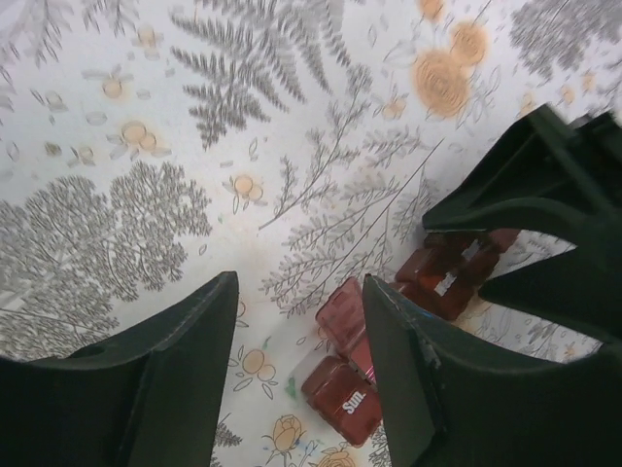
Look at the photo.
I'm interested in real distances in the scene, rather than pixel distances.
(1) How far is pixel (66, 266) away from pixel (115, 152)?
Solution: 0.059 meters
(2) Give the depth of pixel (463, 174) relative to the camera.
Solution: 0.256 meters
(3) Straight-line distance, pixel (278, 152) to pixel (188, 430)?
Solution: 0.156 meters
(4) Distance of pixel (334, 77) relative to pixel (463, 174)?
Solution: 0.108 meters
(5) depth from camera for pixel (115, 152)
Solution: 0.186 meters
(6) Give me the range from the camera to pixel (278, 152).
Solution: 0.214 meters
